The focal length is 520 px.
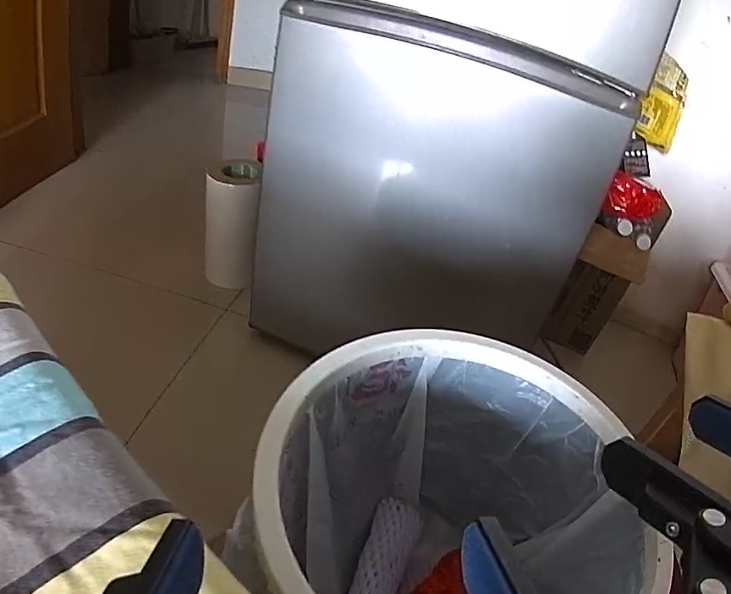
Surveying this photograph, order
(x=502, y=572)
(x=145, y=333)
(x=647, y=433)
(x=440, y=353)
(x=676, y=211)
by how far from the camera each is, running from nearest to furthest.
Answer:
(x=502, y=572)
(x=440, y=353)
(x=647, y=433)
(x=145, y=333)
(x=676, y=211)

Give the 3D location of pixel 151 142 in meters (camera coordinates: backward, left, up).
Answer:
(-1.685, 0.736, 0.574)

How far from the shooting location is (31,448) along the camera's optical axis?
169mm

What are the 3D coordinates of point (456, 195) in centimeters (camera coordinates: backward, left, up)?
(-69.2, -12.3, 14.0)

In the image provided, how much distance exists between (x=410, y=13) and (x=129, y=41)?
2.638m

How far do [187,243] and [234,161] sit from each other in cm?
26.8

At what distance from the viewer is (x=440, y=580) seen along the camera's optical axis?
1.091ft

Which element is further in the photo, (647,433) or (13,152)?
(13,152)

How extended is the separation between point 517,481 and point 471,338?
123 millimetres

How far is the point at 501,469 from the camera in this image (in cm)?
37.5

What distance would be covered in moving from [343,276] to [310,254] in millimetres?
61

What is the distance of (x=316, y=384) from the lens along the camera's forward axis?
0.931ft

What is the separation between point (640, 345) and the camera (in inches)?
49.11

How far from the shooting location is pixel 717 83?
35.28 inches

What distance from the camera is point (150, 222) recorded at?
1249mm

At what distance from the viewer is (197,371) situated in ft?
2.900

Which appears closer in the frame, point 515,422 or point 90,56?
point 515,422

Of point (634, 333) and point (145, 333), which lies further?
point (634, 333)

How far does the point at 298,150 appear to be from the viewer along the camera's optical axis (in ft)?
2.369

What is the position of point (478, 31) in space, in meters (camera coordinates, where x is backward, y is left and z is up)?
(-0.575, -0.141, 0.332)

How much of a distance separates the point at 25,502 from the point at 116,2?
300.9 centimetres

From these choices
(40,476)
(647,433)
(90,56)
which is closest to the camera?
(40,476)

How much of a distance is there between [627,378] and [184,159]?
143.9 cm
